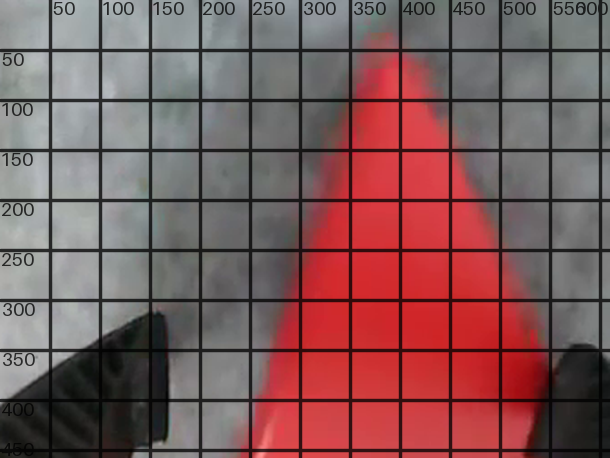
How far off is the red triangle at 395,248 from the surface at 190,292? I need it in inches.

1.1 inches

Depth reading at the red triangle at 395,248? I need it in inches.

4.3 inches

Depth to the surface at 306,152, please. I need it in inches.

4.2 inches

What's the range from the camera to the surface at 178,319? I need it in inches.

4.5 inches

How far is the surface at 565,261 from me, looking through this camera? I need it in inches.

4.5 inches

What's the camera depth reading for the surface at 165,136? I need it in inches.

4.0 inches

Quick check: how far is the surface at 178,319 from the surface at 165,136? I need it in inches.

1.1 inches

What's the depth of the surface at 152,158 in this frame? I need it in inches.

4.1 inches

